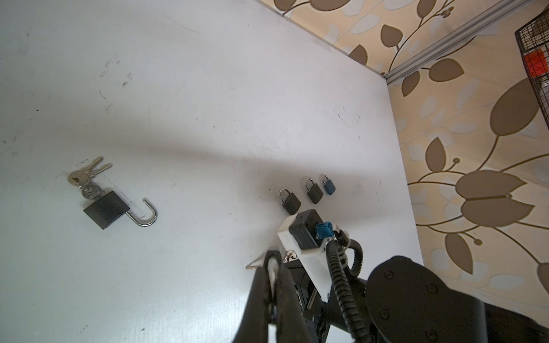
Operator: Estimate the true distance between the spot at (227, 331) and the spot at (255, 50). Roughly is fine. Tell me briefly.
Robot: Taking depth into account, the spot at (227, 331) and the spot at (255, 50) are 19 inches apart.
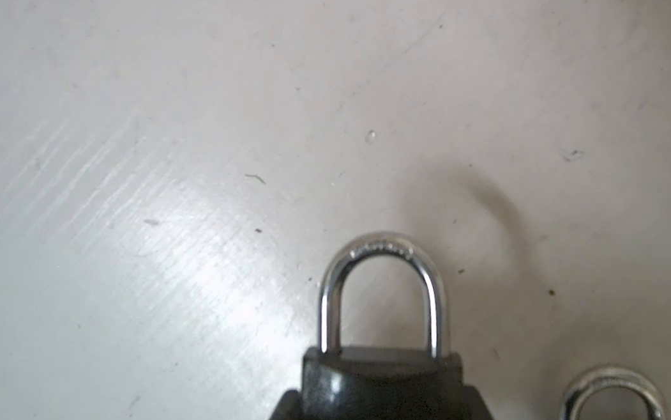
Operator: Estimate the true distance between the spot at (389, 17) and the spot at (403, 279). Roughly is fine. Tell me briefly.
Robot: Taking depth into account, the spot at (389, 17) and the spot at (403, 279) are 3 inches apart.
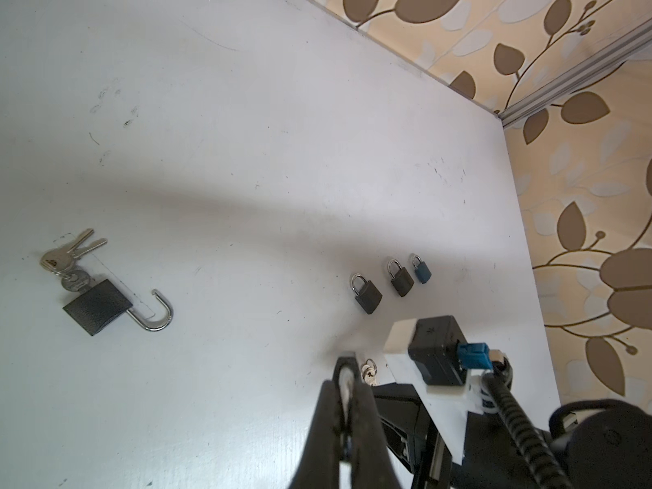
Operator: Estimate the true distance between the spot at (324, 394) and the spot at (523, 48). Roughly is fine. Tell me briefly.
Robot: Taking depth into account, the spot at (324, 394) and the spot at (523, 48) are 30 inches apart.
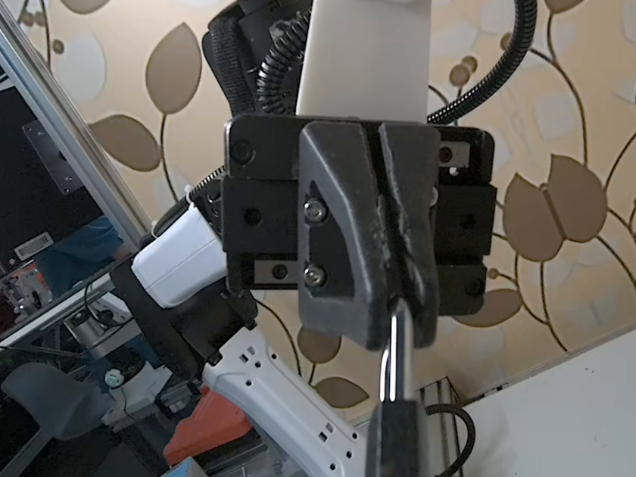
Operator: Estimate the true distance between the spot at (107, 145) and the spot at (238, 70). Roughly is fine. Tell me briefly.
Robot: Taking depth into account, the spot at (107, 145) and the spot at (238, 70) are 22 inches apart.
